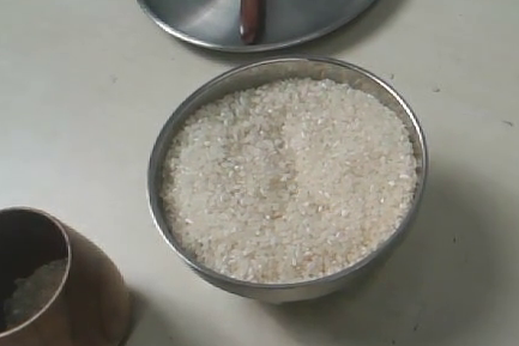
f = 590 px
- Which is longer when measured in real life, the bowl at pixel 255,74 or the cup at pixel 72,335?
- The bowl
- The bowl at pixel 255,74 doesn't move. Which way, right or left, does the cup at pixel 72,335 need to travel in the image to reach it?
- Right
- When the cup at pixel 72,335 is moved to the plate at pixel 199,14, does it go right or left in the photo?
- Right
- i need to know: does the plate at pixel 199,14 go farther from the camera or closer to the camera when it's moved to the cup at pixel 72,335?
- Closer
